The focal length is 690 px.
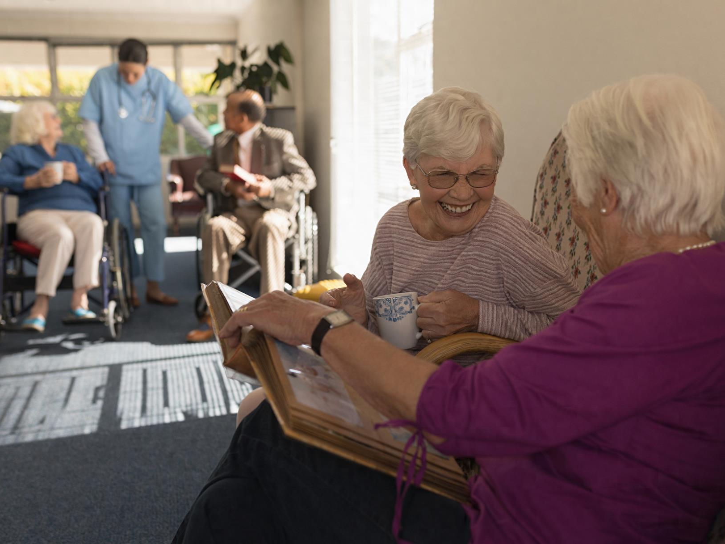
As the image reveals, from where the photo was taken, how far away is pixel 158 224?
4.64m

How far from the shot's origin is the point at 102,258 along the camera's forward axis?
3842mm

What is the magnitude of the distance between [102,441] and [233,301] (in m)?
1.51

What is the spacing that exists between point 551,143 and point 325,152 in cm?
317

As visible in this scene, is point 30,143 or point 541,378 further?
point 30,143

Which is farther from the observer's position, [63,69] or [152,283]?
[63,69]

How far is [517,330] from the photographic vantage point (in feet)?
4.99

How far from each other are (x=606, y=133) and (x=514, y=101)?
4.59 ft

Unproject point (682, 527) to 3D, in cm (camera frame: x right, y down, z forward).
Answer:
(40, 32, 86)

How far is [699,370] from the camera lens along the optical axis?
0.79 metres

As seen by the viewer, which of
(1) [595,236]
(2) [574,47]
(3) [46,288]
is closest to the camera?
(1) [595,236]

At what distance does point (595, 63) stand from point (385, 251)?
2.41ft

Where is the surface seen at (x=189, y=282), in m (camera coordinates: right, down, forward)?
(-1.42, 0.09, 5.62)

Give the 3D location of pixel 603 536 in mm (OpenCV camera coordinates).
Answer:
(299, 328, 851)

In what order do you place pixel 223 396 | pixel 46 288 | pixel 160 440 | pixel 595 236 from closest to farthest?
1. pixel 595 236
2. pixel 160 440
3. pixel 223 396
4. pixel 46 288

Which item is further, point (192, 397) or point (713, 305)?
point (192, 397)

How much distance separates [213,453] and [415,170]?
1.39 m

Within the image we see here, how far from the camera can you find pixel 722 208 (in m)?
1.36

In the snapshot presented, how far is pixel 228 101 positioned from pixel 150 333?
1510mm

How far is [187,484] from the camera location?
2202 millimetres

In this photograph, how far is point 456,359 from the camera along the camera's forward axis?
5.05 ft

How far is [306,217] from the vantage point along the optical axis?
4.45 metres

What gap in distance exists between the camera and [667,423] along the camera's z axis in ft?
2.71
